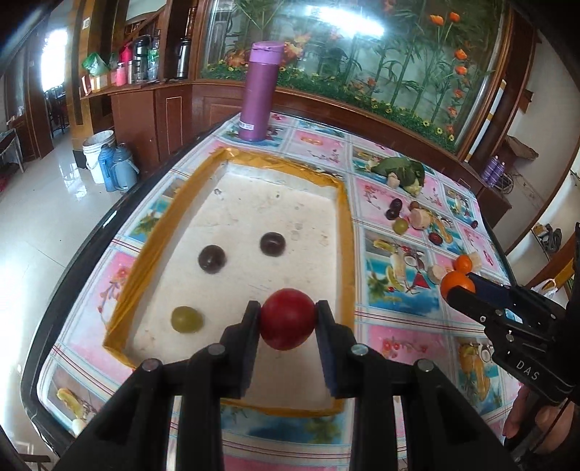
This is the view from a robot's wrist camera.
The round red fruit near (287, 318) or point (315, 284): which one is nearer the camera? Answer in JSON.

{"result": "round red fruit near (287, 318)"}

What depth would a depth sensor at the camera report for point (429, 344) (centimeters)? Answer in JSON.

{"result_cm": 20.8}

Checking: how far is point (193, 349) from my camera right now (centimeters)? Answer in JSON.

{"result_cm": 16.3}

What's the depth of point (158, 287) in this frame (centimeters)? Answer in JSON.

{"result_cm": 18.8}

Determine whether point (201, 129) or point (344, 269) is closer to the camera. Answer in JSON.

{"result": "point (344, 269)"}

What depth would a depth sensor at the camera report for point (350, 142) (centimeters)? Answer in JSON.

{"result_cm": 49.7}

